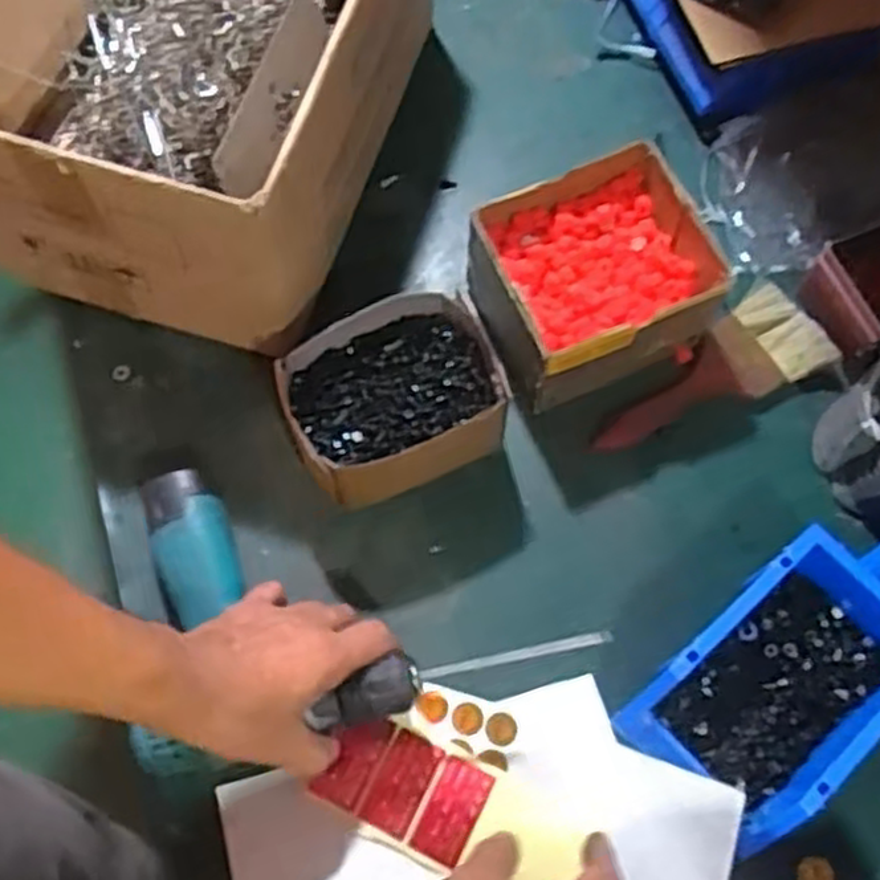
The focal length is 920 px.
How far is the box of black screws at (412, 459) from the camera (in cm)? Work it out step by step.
Opposite edges: (293, 443), (494, 350)
True size ≈ 16.1 cm
Size in pixels = √((494 − 293)² + (443 − 350)²) = 221 px
Distance = focal length × true size ÷ size in pixels = 920 × 16.1 ÷ 221 = 67.0 cm
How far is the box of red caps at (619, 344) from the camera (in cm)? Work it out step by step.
Opposite edges: (482, 320), (701, 220)
True size ≈ 18.1 cm
Size in pixels = √((701 − 482)² + (320 − 220)²) = 241 px
Distance = focal length × true size ÷ size in pixels = 920 × 18.1 ÷ 241 = 69.1 cm
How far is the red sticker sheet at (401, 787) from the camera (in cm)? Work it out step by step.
Opposite edges: (338, 734), (477, 822)
True size ≈ 10.9 cm
Size in pixels = √((477 − 338)² + (822 − 734)²) = 165 px
Distance = focal length × true size ÷ size in pixels = 920 × 10.9 ÷ 165 = 60.8 cm
